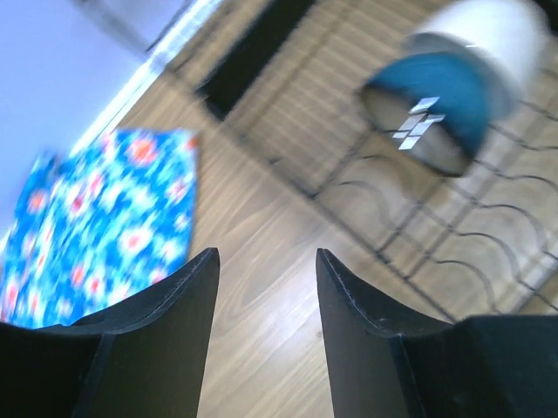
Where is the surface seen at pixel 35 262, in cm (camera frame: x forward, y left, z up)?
(45.4, 33.1, -6.7)

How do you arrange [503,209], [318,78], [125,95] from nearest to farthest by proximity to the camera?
[503,209] < [318,78] < [125,95]

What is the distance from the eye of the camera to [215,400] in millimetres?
400

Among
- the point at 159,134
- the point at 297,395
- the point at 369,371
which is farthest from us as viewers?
the point at 159,134

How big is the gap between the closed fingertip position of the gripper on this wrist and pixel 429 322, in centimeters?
8.5

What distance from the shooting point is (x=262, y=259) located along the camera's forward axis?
406 mm

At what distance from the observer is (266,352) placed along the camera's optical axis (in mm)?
391

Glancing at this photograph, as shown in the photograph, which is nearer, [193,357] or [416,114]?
[193,357]

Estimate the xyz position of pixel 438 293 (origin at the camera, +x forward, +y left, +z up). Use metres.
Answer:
(0.351, -0.163, -0.083)

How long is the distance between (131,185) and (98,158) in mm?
71

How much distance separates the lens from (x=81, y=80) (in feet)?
1.469

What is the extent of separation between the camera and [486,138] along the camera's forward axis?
0.282 m

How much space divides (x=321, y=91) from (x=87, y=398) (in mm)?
403

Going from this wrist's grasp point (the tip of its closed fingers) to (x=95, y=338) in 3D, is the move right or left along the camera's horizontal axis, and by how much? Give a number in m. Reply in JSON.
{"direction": "left", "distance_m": 0.023}

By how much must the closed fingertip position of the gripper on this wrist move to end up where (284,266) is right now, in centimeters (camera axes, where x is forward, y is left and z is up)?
(24.8, -1.0, -4.4)

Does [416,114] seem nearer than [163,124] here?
Yes

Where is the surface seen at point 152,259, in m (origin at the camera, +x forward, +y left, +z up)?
(0.421, 0.160, -0.058)

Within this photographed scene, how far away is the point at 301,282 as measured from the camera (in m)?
0.390

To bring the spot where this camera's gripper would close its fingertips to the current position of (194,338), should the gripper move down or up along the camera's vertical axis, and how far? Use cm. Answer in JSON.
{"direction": "down", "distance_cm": 2.1}

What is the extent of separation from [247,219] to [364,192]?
0.465 feet

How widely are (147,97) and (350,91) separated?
0.932 feet

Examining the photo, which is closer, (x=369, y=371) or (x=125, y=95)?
(x=369, y=371)

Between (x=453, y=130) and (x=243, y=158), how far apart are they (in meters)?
0.245

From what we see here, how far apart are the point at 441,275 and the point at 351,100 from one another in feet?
0.716

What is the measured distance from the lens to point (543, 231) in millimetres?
333

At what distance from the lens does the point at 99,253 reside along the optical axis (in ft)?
1.388

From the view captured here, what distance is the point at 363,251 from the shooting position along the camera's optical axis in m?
0.377
